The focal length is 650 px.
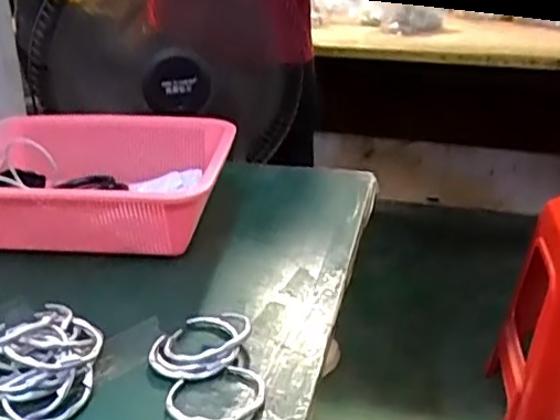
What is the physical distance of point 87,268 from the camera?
1.953 feet

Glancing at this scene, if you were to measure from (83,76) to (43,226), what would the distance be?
330 mm

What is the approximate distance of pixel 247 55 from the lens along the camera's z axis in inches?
37.20

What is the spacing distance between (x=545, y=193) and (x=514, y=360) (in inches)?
43.55

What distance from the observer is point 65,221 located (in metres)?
0.575

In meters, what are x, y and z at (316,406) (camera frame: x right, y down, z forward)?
(0.076, 0.411, 1.368)

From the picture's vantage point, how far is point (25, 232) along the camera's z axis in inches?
23.02

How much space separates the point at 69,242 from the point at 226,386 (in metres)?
0.230

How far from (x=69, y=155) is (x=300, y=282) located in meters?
0.331

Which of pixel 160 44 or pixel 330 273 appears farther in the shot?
pixel 160 44

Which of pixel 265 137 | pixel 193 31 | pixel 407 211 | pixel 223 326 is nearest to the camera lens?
pixel 223 326

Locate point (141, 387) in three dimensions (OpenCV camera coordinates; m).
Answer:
(-0.097, 0.125, 0.454)

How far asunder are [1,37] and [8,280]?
11.22 inches

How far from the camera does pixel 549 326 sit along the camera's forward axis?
123.7cm

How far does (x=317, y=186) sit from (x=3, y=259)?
37.2cm

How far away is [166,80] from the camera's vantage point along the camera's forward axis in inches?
32.64

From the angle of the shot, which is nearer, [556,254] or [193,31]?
[193,31]

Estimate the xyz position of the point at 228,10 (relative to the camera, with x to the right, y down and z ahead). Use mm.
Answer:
(-74, -283, 921)

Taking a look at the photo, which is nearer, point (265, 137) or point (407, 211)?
point (265, 137)

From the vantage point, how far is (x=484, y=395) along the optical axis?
63.14 inches

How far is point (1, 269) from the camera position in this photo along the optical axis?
23.42 inches

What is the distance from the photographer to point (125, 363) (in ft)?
1.562

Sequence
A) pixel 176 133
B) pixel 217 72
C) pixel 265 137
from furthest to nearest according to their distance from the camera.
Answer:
pixel 265 137 > pixel 217 72 > pixel 176 133
